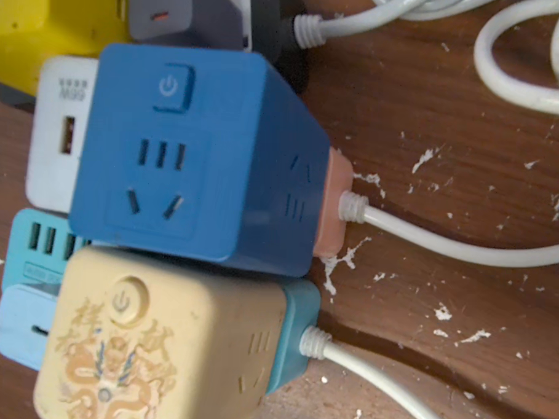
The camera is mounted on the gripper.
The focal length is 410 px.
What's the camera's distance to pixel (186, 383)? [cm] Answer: 13 cm
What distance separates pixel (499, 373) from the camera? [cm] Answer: 17 cm
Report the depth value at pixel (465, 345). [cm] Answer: 18 cm
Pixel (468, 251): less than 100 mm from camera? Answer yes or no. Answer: no
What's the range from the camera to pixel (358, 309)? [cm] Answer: 21 cm
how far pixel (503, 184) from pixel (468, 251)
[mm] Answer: 36 mm
